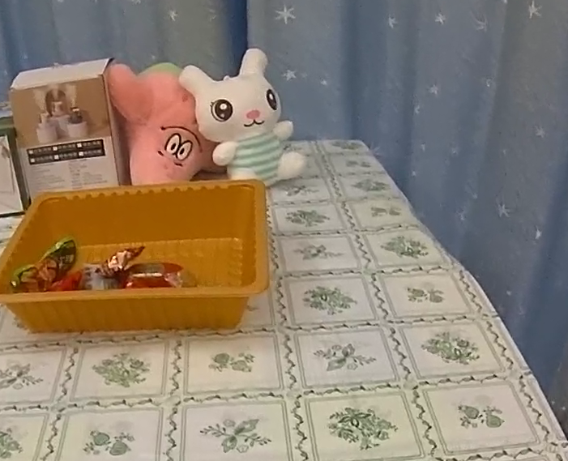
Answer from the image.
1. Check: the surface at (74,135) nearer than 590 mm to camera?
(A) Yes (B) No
(B) No
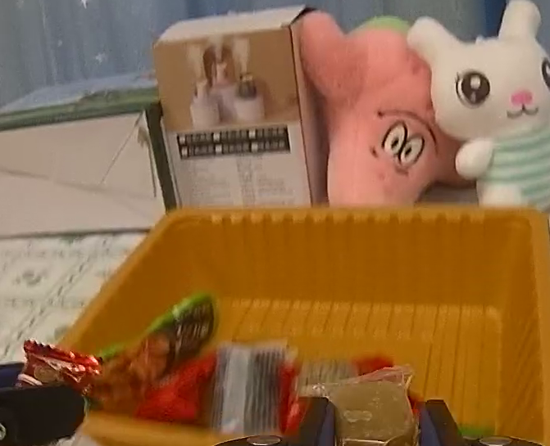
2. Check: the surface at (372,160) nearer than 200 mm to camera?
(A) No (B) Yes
(A) No
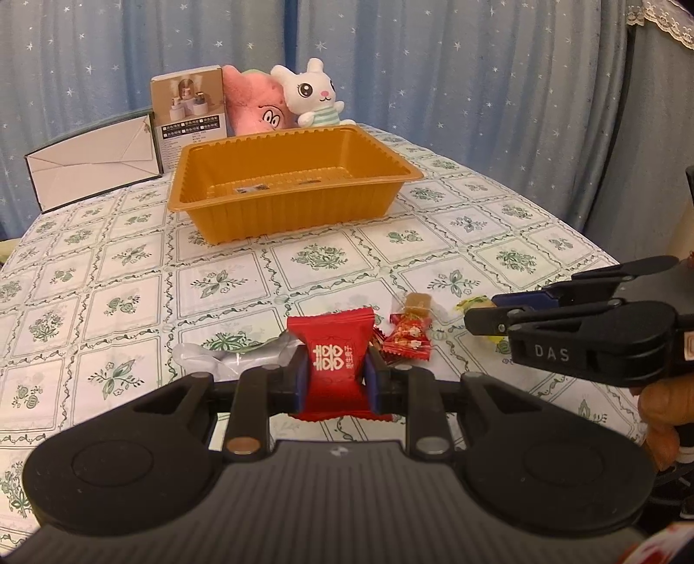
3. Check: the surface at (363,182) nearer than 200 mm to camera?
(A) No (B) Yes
(A) No
